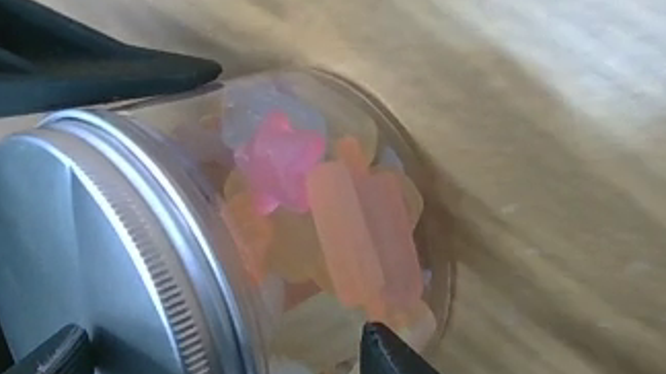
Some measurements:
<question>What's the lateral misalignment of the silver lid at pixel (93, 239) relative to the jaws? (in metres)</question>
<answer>left by 0.021</answer>
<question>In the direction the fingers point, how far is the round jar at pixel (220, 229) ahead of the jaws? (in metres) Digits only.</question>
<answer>0.005</answer>
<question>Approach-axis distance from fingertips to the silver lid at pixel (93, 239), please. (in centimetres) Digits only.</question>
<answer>0.6</answer>
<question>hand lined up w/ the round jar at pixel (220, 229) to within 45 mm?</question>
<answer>yep</answer>
